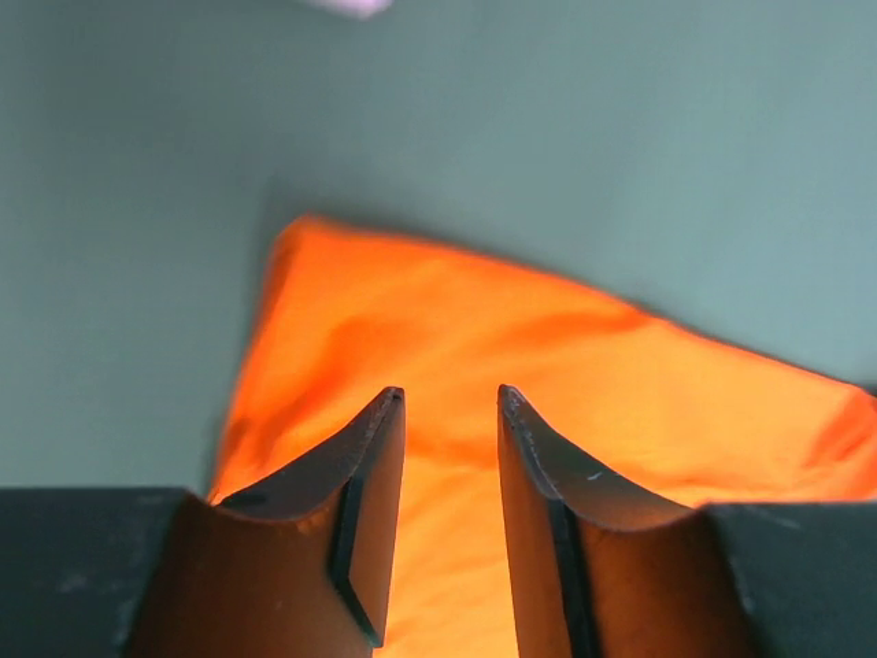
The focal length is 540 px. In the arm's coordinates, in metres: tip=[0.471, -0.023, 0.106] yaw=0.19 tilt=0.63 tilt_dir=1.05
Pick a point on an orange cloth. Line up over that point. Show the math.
Orange cloth: pixel (702, 418)
Where the gripper would land: (363, 304)
Gap right in the image ~ 0.225 m
Gap up in the image ~ -0.120 m
Image right, in the arm's axes = (cos(yaw), sin(yaw)) = (cos(0.19), sin(0.19)) = (0.982, 0.189)
Image up, in the arm's axes = (-sin(yaw), cos(yaw)) = (-0.189, 0.982)
Move = gap right * image right + gap up * image up = 0.225 * (0.982, 0.189) + (-0.120) * (-0.189, 0.982) = (0.244, -0.075) m
Target = tip + move = (0.471, -0.023) + (0.244, -0.075) = (0.715, -0.098) m
Distance to move = sqrt(0.244**2 + (-0.075)**2) = 0.255 m
Already lined up (within 0.02 m)? 0.255 >= 0.02, so no
